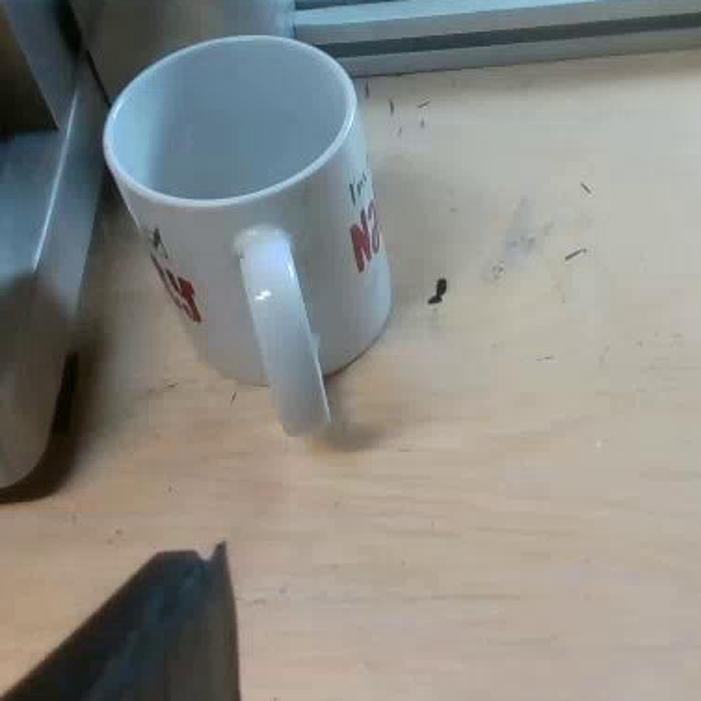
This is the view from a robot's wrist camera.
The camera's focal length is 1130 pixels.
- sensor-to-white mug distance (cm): 41.3
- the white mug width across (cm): 7.6
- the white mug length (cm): 12.3
